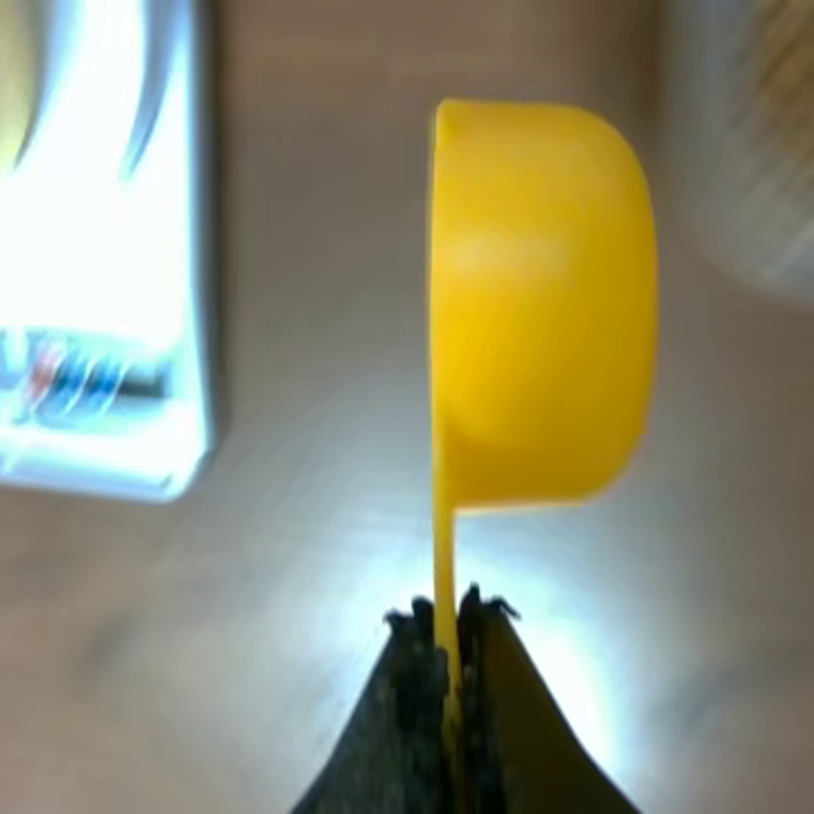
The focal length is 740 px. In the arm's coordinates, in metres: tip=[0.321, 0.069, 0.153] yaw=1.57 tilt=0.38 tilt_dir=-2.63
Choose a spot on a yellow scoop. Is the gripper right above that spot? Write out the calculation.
Yellow scoop: at (543, 240)
Spot straight below the gripper: (523, 461)
Error right in the image ≈ 0.013 m
Error up in the image ≈ 0.055 m
Image right, in the arm's axes = (cos(yaw), sin(yaw)) = (cos(1.57), sin(1.57)) = (0.001, 1.000)
Image up, in the arm's axes = (-sin(yaw), cos(yaw)) = (-1.000, 0.001)
Move = error right × image right + error up × image up = 0.013 × (0.001, 1.000) + 0.055 × (-1.000, 0.001) = (-0.055, 0.013) m
Goal = tip + move = (0.321, 0.069) + (-0.055, 0.013) = (0.266, 0.082) m
Length of the move = √((-0.055)² + 0.013²) = 0.057 m
Lined up (within 0.02 m)? 0.057 ≥ 0.02, so no
